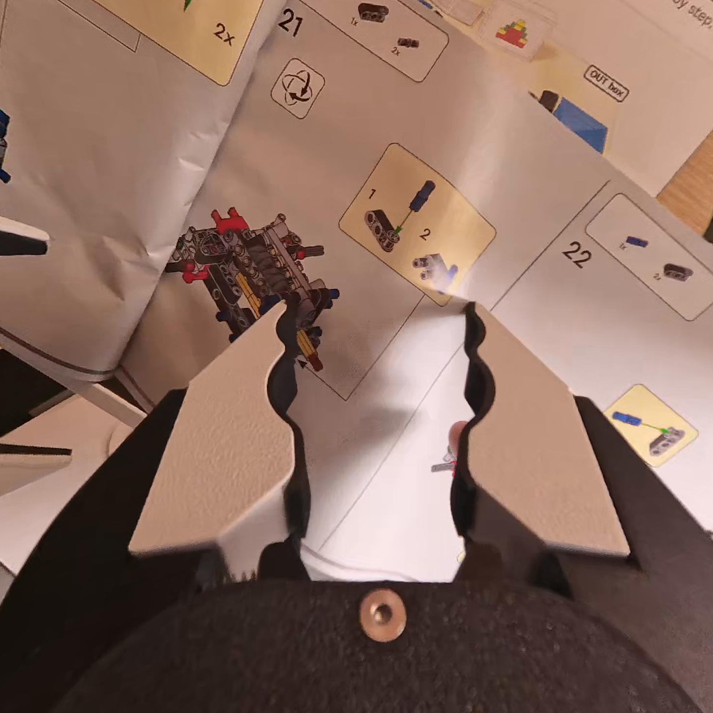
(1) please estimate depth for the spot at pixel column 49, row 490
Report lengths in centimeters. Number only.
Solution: 29.7
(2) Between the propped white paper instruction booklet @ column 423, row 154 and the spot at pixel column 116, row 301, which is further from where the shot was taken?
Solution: spot at pixel column 116, row 301
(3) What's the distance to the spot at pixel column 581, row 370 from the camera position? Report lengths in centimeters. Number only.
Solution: 14.4
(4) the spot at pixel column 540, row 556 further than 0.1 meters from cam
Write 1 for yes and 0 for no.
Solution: 0
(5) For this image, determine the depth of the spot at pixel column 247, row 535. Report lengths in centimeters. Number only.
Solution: 6.7
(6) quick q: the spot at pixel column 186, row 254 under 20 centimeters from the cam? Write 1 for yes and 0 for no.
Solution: 1
